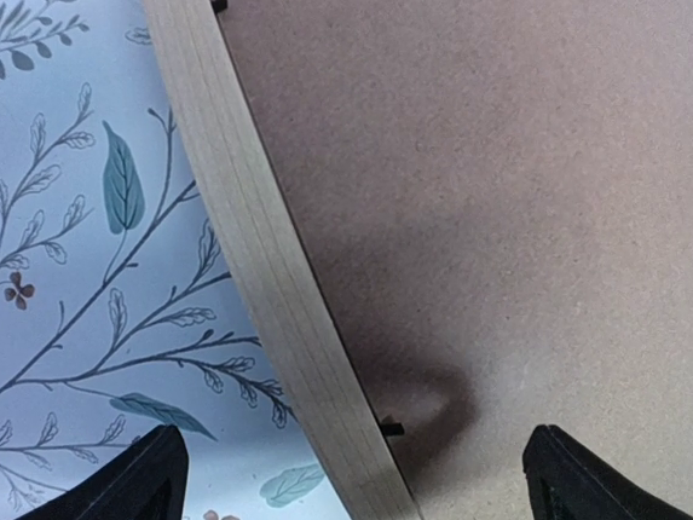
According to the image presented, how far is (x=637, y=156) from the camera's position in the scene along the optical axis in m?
0.124

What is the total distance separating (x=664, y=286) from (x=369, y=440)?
0.126m

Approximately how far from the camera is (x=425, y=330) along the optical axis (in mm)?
112

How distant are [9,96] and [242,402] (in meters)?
0.132

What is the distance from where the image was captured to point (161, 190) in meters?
0.113

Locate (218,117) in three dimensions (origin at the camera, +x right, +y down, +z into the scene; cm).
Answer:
(-3.1, -3.3, 9.1)

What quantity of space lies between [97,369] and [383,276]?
0.307ft

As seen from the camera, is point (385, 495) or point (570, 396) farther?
point (570, 396)

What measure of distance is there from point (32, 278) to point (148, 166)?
0.054 metres

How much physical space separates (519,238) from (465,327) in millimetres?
31

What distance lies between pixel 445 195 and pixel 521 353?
0.175 ft

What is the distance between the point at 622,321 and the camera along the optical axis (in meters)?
0.123

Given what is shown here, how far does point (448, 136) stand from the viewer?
111 mm

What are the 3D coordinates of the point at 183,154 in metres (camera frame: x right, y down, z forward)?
(-0.049, -0.031, 0.114)

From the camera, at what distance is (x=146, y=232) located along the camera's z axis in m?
0.113

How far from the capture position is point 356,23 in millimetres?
106

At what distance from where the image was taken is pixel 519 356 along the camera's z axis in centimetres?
11.5

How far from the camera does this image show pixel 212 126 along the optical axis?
9.1 cm

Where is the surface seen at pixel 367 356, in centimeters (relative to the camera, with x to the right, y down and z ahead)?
(0.5, 2.6, 10.9)
